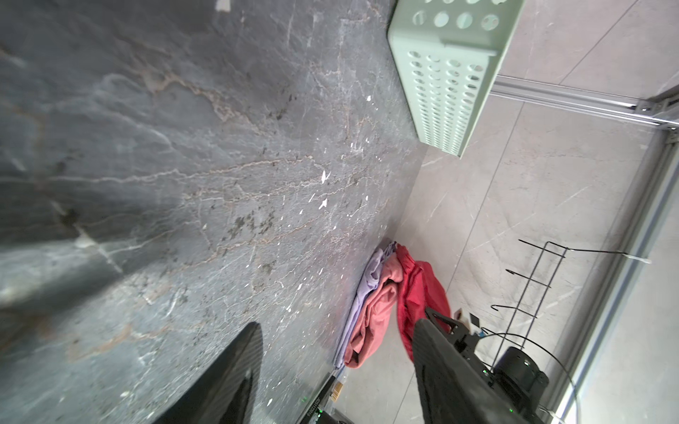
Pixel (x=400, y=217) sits 62.3 cm from the camera.
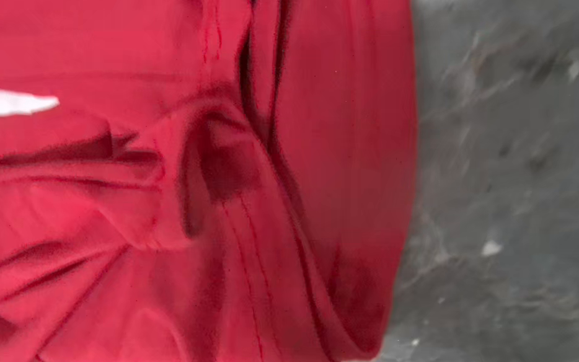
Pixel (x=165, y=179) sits 13.8 cm from the camera.
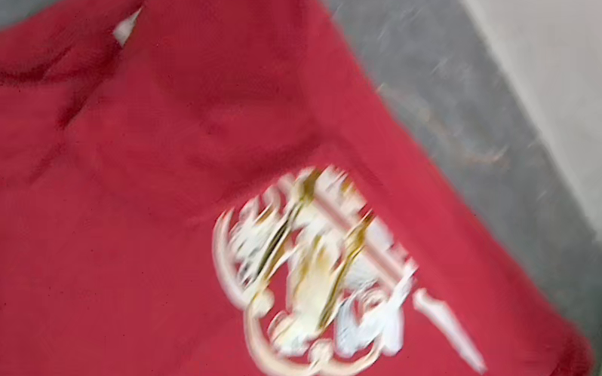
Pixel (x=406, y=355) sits 38.4 cm from the camera.
